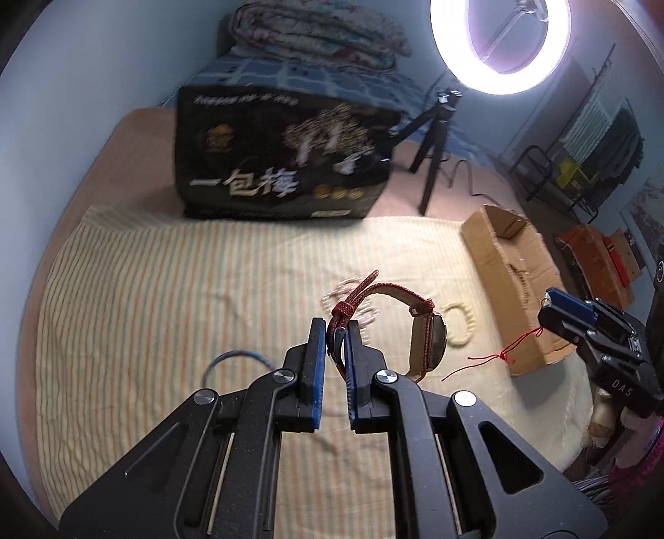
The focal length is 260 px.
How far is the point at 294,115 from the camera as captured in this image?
212mm

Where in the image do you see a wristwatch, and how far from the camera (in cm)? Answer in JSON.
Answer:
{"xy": [429, 344], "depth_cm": 11.2}

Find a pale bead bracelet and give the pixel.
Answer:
(461, 326)

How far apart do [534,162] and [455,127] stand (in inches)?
50.11

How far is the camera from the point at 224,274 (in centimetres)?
23.5

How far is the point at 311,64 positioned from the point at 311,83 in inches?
10.82

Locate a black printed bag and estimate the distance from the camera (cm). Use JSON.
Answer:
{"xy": [282, 165], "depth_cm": 24.6}

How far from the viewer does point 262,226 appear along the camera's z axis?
10.96 inches

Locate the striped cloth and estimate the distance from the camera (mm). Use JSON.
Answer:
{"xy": [145, 299], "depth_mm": 194}

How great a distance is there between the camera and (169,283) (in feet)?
0.690

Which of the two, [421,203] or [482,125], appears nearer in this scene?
[421,203]

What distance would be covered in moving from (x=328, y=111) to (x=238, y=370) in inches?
9.86

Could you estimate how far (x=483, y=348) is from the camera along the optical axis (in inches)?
10.70

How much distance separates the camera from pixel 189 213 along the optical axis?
257 mm

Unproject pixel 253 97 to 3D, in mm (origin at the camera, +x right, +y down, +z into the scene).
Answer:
(-72, -149, 190)

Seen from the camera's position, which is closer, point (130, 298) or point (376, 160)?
point (130, 298)

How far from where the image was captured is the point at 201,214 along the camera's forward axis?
0.856 ft

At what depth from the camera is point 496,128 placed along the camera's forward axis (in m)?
1.533

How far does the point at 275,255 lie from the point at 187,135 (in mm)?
155

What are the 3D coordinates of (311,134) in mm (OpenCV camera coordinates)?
(-21, -125, 230)

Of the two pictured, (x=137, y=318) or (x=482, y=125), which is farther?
(x=482, y=125)
